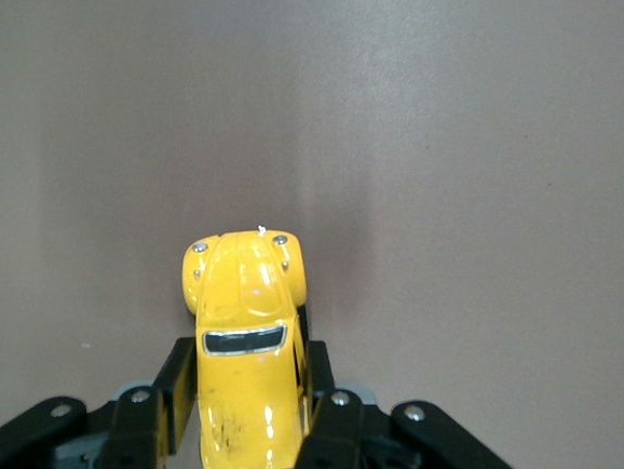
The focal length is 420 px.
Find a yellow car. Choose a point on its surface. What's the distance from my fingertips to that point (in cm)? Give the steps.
Where the fingertips would meet: at (253, 363), depth ≈ 16.4 cm
Yellow car: at (243, 339), depth ≈ 14.3 cm
Forward = object depth - fingertip depth = 14.3 - 16.4 = -2.1 cm
Right of the fingertips ≈ -0.2 cm
Down from the fingertips ≈ -1.6 cm
Straight-line distance = √(forward² + right² + down²) = √((-2.1)² + (-0.2)² + (-1.6)²) = 2.6 cm
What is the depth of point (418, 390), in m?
0.174
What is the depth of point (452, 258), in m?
0.175
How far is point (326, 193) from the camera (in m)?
0.179
